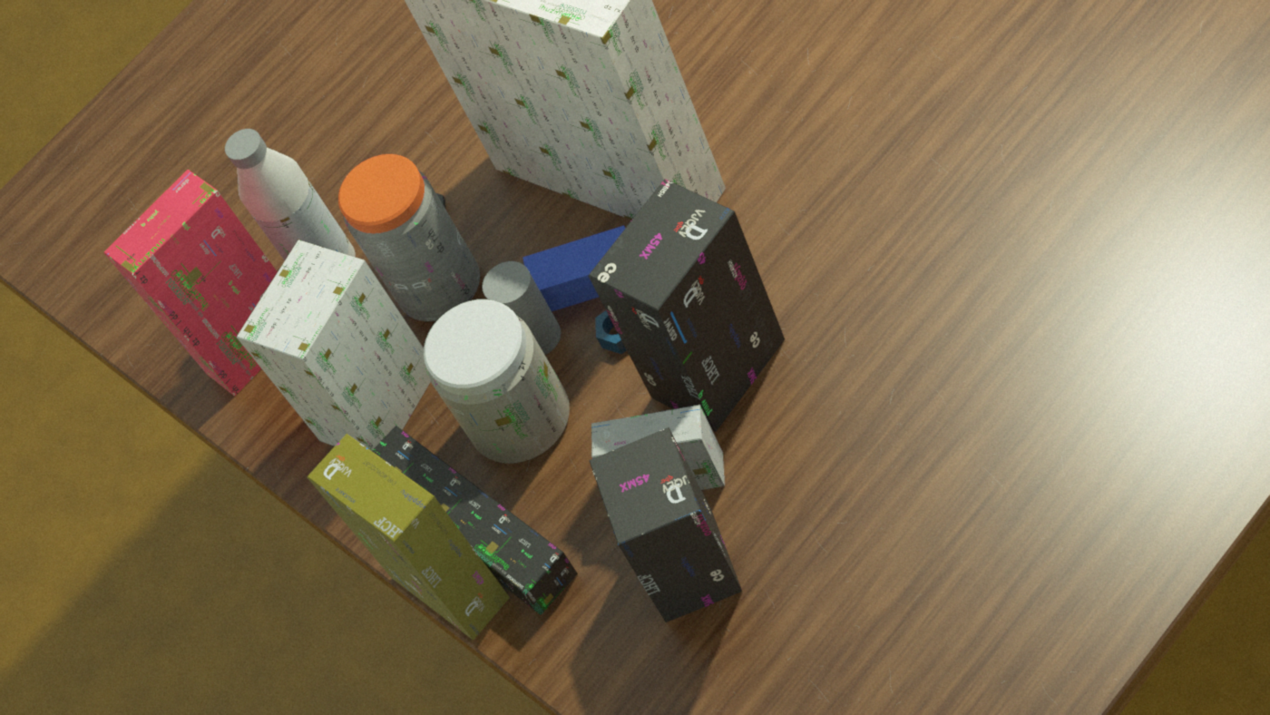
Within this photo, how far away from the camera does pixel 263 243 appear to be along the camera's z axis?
1.81m

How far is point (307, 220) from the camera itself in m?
1.70

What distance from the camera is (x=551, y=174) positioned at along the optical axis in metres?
1.73

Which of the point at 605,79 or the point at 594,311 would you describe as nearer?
the point at 605,79

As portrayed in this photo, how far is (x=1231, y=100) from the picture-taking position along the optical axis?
5.309ft

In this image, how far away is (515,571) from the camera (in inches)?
60.02

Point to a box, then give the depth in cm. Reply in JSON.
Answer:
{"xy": [409, 535], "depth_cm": 142.3}

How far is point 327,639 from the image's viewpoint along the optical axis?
262.2 centimetres

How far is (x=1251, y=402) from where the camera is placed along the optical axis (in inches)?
58.26

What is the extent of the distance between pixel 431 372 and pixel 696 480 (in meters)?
0.21

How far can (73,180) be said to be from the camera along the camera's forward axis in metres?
1.91

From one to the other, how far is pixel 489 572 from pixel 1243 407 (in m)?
0.56

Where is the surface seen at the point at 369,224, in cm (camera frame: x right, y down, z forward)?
(-20.5, -10.3, 159.9)

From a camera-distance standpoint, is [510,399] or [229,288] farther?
[229,288]

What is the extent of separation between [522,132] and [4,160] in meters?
1.79

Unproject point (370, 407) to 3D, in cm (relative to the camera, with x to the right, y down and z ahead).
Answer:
(-20.6, 3.9, 161.7)

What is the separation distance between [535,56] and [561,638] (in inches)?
17.11
